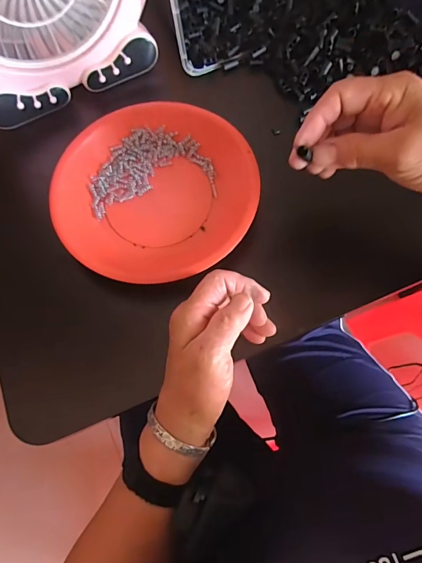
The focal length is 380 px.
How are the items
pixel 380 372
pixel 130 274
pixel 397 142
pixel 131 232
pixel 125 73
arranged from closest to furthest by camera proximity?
1. pixel 397 142
2. pixel 130 274
3. pixel 131 232
4. pixel 125 73
5. pixel 380 372

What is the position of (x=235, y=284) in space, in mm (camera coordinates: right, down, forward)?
(18, 2, 282)

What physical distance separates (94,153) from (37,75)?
10.2 centimetres

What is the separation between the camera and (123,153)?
0.40 m

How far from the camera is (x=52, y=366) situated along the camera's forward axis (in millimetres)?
355

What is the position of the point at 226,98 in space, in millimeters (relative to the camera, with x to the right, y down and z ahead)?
(19, -219, 453)

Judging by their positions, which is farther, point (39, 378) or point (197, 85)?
point (197, 85)

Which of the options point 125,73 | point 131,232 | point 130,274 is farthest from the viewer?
point 125,73

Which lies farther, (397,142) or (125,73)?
(125,73)

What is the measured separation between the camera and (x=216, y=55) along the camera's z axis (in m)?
0.43

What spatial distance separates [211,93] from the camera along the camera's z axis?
454 millimetres

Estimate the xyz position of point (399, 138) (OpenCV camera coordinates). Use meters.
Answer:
(0.121, -0.092, 0.243)

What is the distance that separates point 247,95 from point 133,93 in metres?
0.14

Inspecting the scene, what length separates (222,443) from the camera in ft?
1.76

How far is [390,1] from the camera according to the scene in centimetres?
43.3

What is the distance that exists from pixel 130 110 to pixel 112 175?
6.9 cm

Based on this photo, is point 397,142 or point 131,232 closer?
point 397,142

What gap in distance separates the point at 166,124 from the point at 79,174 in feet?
0.34

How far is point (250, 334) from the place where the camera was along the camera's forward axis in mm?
318

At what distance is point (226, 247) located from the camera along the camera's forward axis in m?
0.34

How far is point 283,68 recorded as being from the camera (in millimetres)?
425

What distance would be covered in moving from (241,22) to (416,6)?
0.21m

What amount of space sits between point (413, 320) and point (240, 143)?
1.571ft
